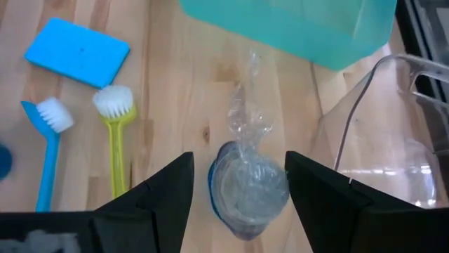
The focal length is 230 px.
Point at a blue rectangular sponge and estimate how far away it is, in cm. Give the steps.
Position in the image: (72, 50)
Endpoints: (36, 36), (118, 68)
Apparent size = √((118 − 36)² + (68 − 36)²) = 88 px
Actual size ≈ 10.7 cm
Distance from the camera = focal length × actual size ÷ apparent size = 230 × 10.7 ÷ 88 = 28.0 cm
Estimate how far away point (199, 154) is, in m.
0.26
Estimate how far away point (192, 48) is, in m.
0.30
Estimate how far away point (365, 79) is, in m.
0.30
